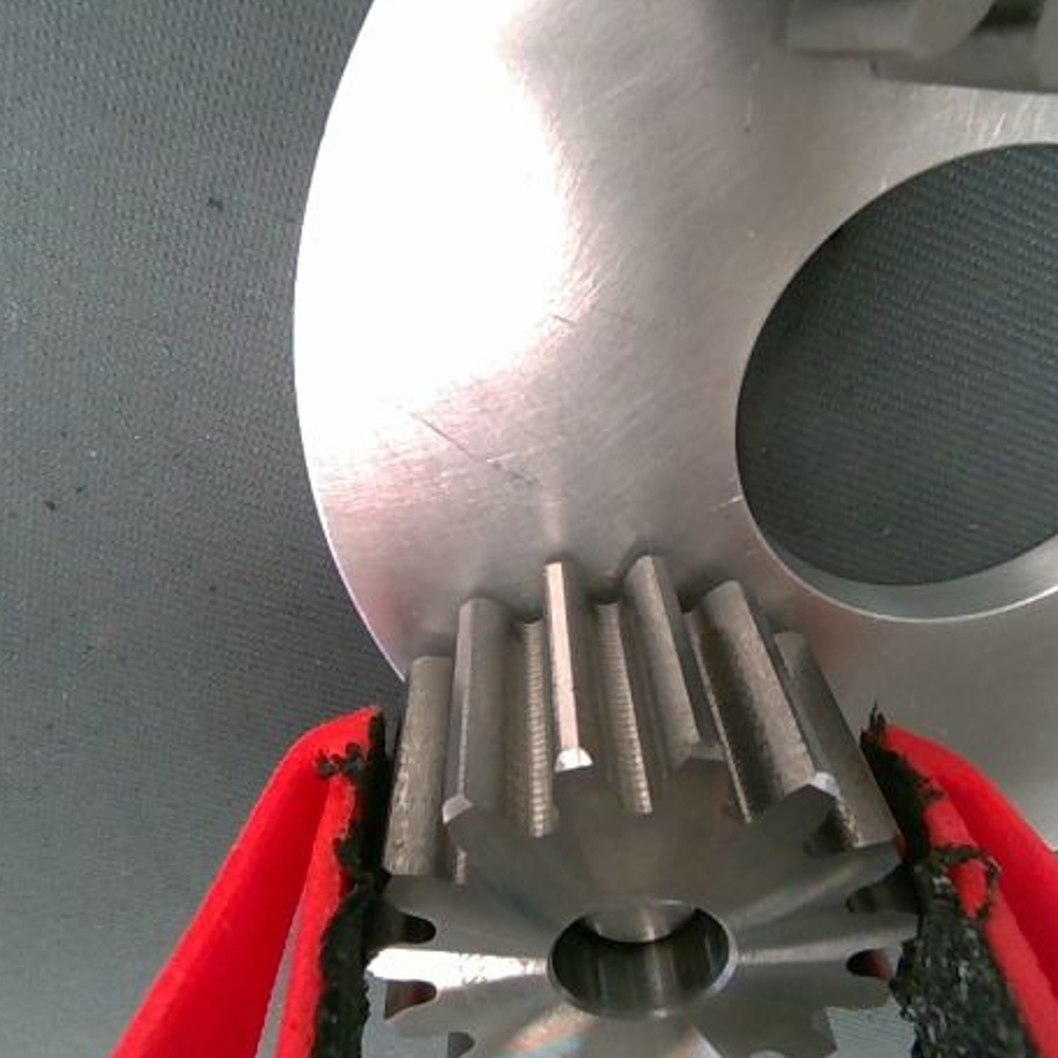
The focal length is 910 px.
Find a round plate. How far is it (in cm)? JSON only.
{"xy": [583, 168], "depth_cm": 8.2}
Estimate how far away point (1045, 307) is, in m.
0.097
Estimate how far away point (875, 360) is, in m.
0.099
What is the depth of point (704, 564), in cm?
10.2
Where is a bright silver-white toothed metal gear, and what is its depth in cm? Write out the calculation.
Position in the image: (641, 841)
Edge pixels: (390, 817), (889, 817)
Size in pixels = 889 - 390 = 499 px
Physical size ≈ 4.2 cm
Depth = focal length × physical size / size in pixels = 910 × 4.2 / 499 = 7.7 cm
